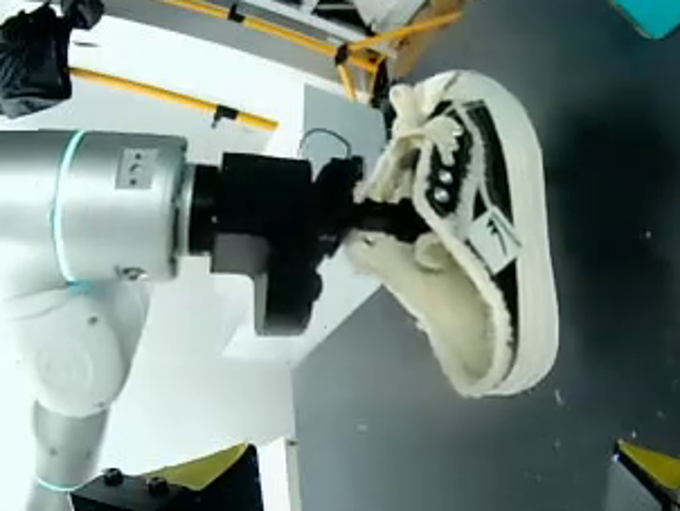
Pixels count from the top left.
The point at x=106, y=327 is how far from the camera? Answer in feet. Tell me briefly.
It's about 1.0 feet away.
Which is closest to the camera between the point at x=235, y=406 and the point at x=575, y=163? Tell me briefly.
I'd say the point at x=575, y=163.
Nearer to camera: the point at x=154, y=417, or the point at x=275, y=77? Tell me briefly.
Pretty sure it's the point at x=154, y=417.
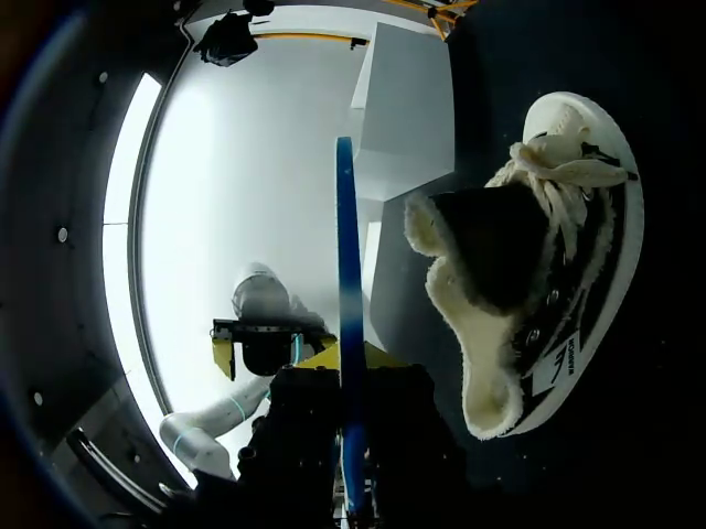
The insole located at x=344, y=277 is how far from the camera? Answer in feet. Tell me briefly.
It's about 0.3 feet away.
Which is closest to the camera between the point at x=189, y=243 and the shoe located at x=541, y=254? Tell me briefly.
I'd say the shoe located at x=541, y=254.
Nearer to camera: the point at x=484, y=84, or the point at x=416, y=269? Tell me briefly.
Pretty sure it's the point at x=484, y=84.
